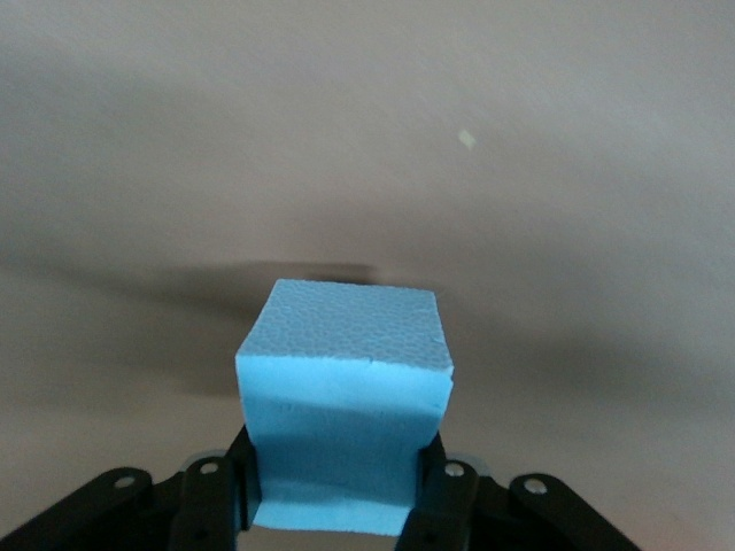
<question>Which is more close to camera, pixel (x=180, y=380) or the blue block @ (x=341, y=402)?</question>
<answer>The blue block @ (x=341, y=402), it seems.</answer>
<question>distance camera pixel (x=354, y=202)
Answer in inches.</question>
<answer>The camera is 7.3 inches from pixel (x=354, y=202).</answer>
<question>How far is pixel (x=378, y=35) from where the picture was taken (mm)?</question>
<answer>Somewhere near 168 millimeters.</answer>
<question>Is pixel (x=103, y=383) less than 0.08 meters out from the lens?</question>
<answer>No.</answer>
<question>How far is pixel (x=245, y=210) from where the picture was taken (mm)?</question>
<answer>It's about 179 millimeters away.</answer>
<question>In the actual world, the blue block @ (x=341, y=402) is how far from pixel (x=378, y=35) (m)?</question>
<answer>I get 0.136 meters.</answer>
